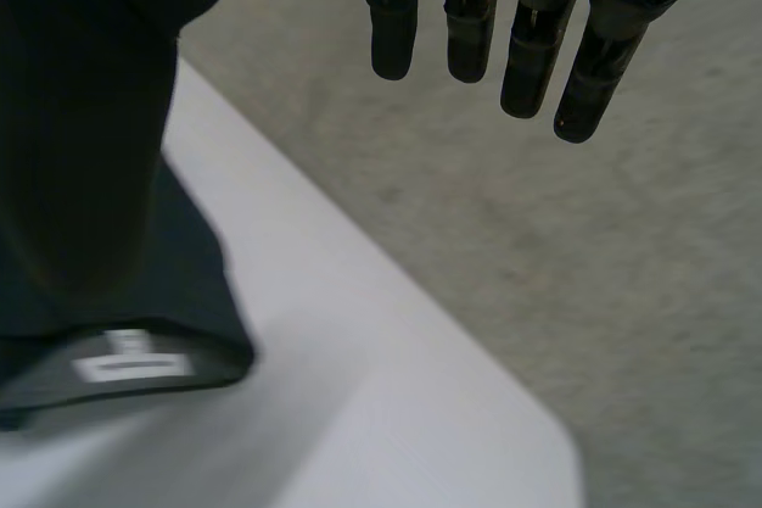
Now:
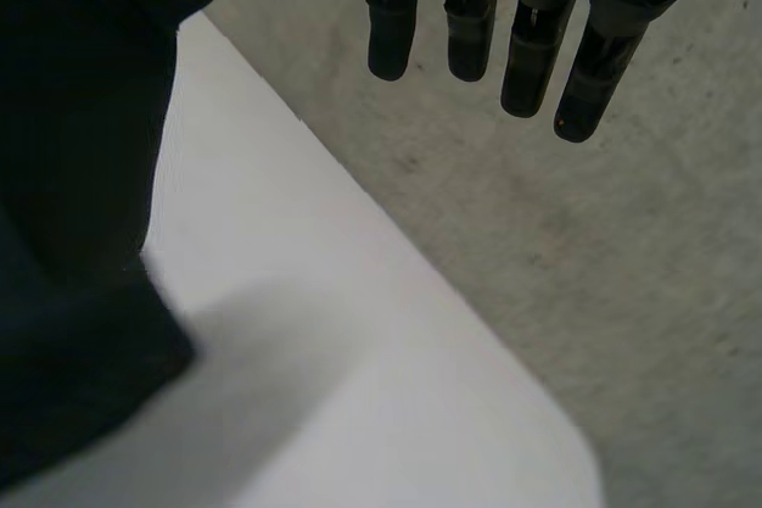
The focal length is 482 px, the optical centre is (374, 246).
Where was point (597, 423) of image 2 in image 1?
[578, 419]
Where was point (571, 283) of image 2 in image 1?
[546, 294]
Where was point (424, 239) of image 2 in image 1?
[410, 261]
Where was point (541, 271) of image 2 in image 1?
[518, 285]
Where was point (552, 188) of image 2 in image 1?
[522, 210]
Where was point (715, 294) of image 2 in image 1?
[674, 298]
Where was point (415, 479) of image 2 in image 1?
[404, 489]
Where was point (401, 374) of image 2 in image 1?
[389, 397]
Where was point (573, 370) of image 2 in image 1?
[554, 373]
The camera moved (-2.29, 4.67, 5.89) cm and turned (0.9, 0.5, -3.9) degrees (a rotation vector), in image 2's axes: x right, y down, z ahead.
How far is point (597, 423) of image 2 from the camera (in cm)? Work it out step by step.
Same point in image 1: (578, 419)
Lens distortion: small
Without the rotation = (578, 419) rotated by (-0.9, -0.5, 3.9) degrees = (562, 440)
Shift in x = 562 - 597 = -35 px
Pixels from centre = 562 - 374 = 188 px
Depth = (focal length * move right - pixels from centre * move ahead) / shift = (482 * (-2.29) - 188 * 5.89) / (-35) = (-1103.78 - 1107.32) / (-35) = -2211.1 / (-35) = 63.2 cm
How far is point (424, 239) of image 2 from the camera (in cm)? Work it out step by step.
Same point in image 1: (410, 261)
Lens distortion: small
Without the rotation = (410, 261) rotated by (-0.9, -0.5, 3.9) degrees = (404, 271)
Shift in y = 271 - 239 = 32 px
Pixels from centre = 271 - 246 = 25 px
Depth = (focal length * move down - pixels from centre * move ahead) / shift = (482 * 4.67 - 25 * 5.89) / 32 = (2250.94 - 147.25) / 32 = 2103.69 / 32 = 65.7 cm
